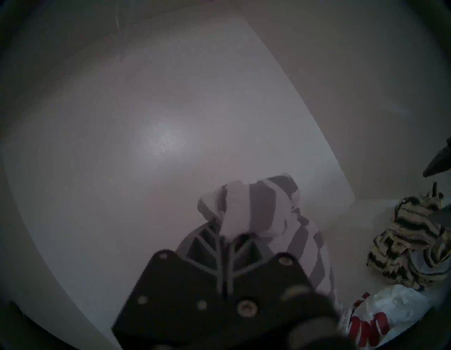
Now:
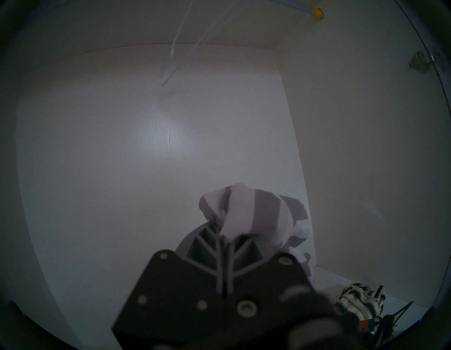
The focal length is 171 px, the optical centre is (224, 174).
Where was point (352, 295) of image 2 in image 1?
[410, 203]
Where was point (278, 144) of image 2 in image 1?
[267, 82]
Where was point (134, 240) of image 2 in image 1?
[151, 230]
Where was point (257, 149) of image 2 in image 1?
[247, 95]
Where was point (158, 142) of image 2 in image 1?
[140, 122]
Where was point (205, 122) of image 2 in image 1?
[181, 85]
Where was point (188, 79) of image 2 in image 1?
[149, 52]
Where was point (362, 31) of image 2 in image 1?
out of view
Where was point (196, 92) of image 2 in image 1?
[161, 61]
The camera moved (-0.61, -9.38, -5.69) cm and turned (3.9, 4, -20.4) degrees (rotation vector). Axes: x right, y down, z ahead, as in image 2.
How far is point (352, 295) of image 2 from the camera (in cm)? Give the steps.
Same point in image 1: (410, 203)
Lens distortion: too large to triangulate
Estimated depth ≈ 33.5 cm
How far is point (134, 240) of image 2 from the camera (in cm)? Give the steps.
Same point in image 1: (151, 230)
Lens distortion: too large to triangulate
Estimated depth ≈ 46.5 cm
